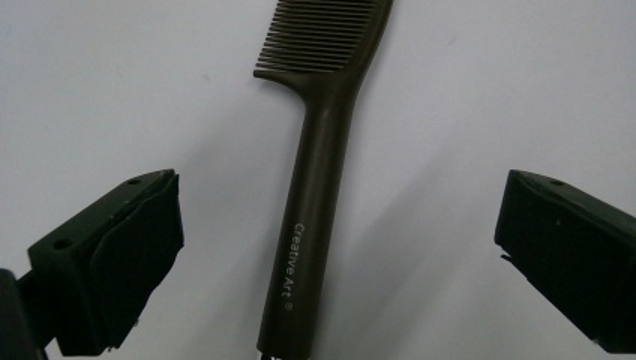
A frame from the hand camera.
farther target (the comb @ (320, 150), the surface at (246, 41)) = The surface at (246, 41).
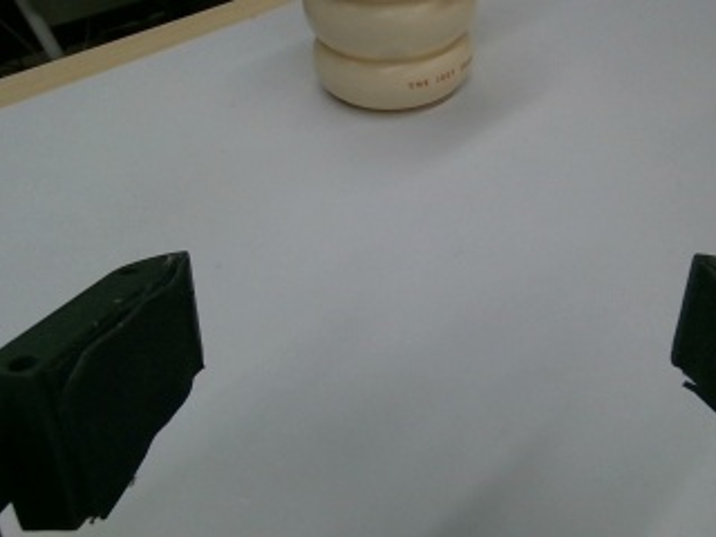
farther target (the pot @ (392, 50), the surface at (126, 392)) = The pot @ (392, 50).
